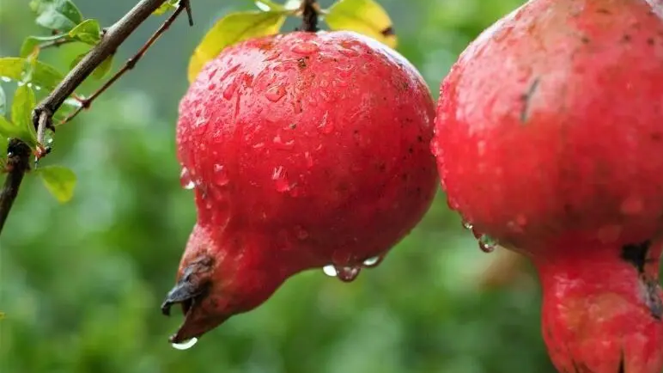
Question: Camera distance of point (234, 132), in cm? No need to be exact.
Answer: 35cm

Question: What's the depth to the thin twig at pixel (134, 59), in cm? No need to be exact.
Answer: 38cm

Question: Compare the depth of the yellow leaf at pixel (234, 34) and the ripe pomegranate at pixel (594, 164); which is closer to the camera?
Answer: The ripe pomegranate

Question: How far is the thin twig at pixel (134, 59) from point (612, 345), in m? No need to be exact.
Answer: 0.15m

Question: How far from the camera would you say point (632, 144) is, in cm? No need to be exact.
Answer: 31cm

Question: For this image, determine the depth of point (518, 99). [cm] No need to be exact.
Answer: 31cm

